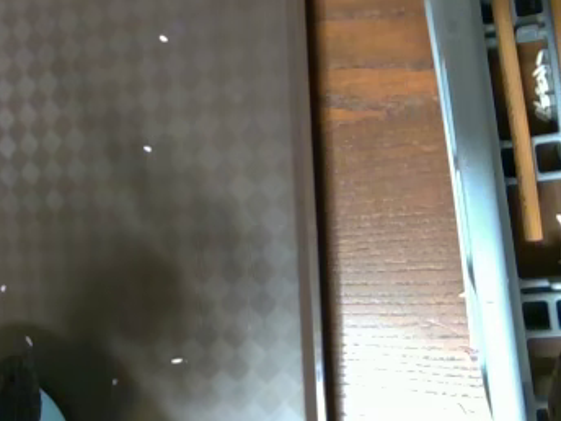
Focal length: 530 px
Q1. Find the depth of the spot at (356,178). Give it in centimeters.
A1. 26.5 cm

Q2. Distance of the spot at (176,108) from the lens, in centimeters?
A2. 29.4 cm

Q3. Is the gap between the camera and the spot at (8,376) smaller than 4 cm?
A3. no

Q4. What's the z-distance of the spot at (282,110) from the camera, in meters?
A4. 0.271 m

